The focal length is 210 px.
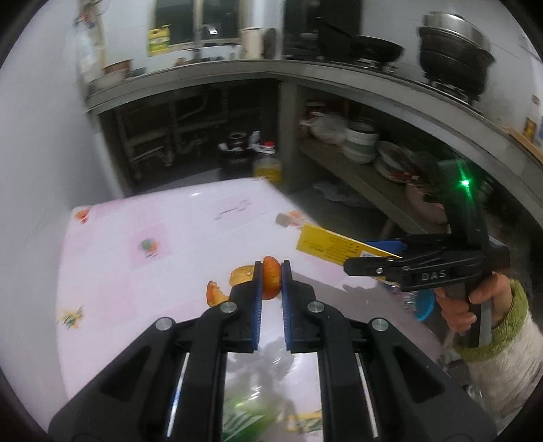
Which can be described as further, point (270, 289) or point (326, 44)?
point (326, 44)

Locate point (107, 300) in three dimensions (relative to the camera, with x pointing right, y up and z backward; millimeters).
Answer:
(-291, -146, -256)

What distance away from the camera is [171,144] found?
1289mm

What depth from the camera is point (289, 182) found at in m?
1.22

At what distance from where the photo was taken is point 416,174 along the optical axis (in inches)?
24.26

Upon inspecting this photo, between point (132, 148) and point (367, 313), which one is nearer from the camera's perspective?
point (367, 313)

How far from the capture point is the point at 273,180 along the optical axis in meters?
1.18

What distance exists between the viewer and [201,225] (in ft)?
1.33

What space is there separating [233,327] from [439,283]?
149 millimetres

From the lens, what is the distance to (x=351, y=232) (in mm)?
1050

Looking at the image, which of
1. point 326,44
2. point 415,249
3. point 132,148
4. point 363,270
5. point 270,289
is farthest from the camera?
point 132,148

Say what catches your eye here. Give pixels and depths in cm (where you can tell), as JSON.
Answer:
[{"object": "pink table", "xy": [153, 272], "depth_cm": 31.4}, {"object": "green packet", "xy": [251, 411]}]

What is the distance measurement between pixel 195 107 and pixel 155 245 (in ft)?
3.71

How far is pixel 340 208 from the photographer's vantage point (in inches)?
46.77

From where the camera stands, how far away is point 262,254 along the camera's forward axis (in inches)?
14.19

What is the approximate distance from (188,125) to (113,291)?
123.3cm

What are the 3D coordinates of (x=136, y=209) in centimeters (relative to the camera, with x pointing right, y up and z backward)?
(-33.2, 1.7, -43.1)

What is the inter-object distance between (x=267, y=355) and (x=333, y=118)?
0.98 meters
